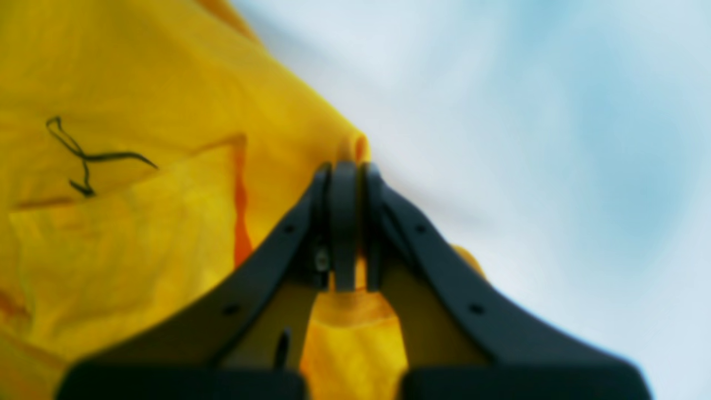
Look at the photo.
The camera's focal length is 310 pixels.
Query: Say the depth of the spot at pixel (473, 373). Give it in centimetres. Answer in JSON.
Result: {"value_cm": 3.9}
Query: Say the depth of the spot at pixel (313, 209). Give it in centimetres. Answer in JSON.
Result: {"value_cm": 9.3}
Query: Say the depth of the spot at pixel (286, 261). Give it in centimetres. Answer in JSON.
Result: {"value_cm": 7.3}
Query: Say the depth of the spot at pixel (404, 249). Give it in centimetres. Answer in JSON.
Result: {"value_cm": 7.9}
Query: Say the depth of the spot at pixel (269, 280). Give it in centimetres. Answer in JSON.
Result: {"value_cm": 6.7}
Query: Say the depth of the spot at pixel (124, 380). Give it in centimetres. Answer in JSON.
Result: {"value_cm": 3.9}
